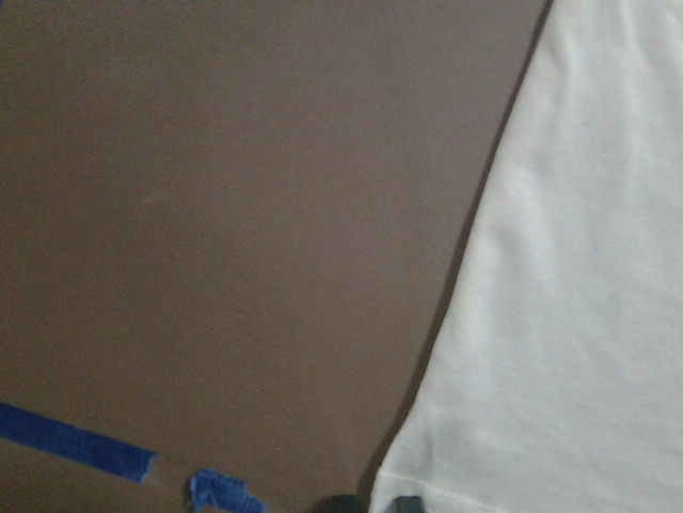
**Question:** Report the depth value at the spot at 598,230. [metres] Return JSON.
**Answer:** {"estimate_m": 0.158}

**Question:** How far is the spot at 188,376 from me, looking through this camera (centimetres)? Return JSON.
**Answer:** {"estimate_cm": 15.1}

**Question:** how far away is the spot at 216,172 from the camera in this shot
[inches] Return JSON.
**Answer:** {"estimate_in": 6.0}

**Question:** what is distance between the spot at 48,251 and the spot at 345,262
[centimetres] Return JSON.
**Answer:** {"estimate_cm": 8.9}

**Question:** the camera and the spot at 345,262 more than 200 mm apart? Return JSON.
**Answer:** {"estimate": false}

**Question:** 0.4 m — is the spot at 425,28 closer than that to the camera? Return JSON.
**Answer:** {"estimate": true}

